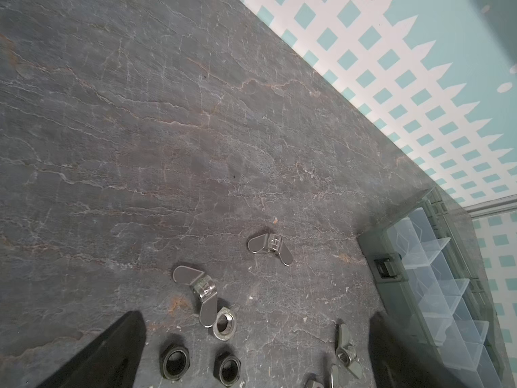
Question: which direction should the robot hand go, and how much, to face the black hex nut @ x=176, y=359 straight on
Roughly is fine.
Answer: 6 cm to the left, 10 cm down

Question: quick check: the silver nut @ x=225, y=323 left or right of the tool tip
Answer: Left

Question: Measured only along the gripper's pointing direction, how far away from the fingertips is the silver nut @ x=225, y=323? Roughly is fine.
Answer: Approx. 8 cm

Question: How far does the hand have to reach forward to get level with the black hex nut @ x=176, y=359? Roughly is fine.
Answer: Approx. 5 cm

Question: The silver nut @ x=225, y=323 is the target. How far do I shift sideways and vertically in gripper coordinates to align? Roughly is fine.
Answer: 2 cm to the left, 11 cm down

